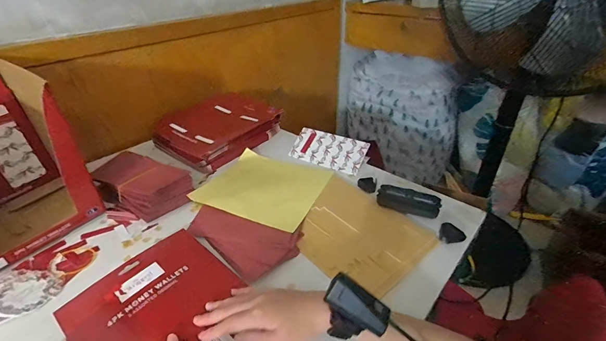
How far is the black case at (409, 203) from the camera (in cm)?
60.6
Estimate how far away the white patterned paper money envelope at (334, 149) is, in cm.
75.4
